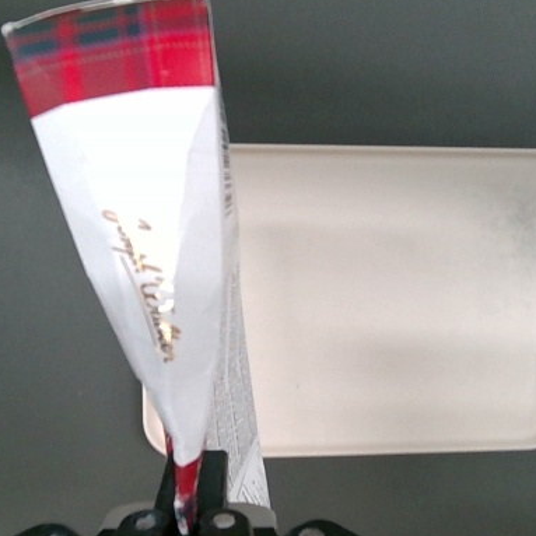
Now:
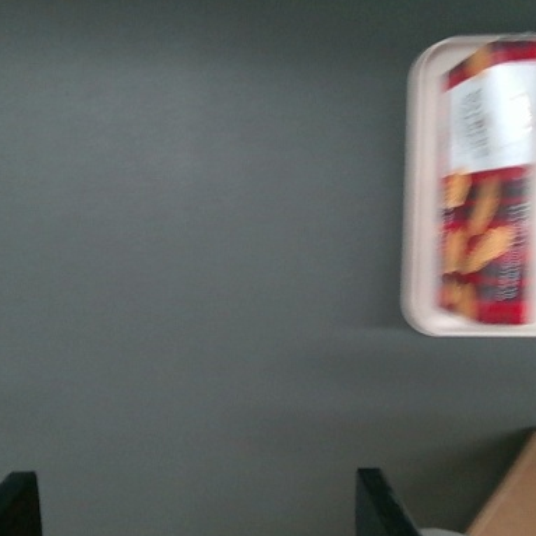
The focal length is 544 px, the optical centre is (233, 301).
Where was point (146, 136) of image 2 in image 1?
out of view
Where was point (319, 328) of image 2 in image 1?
[51, 449]
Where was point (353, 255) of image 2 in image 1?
[84, 369]
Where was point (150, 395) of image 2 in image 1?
out of view
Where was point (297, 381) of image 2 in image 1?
[29, 508]
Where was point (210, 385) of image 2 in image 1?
out of view
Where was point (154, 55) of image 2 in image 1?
out of view
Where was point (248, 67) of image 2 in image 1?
out of view
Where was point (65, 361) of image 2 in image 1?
out of view
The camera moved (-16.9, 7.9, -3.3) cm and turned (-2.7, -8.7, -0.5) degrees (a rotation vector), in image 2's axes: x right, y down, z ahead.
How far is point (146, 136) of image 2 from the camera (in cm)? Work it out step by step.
In image 1: out of view, so can't triangulate
Depth by eye ≈ 51.5 cm
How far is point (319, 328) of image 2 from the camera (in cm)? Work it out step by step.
In image 1: (51, 449)
Lens distortion: small
With the camera's turn undone = (51, 449) rotated by (2.7, 8.7, 0.5) degrees = (139, 416)
Shift in x = 139 − 319 = -180 px
Pixels from centre = 139 − 233 = -94 px
Depth = (focal length × move right − pixels from centre × move ahead) / shift = (544 × (-16.9) − (-94) × (-3.3)) / (-180) = (-9193.6 − 310.2) / (-180) = -9503.8 / (-180) = 52.8 cm
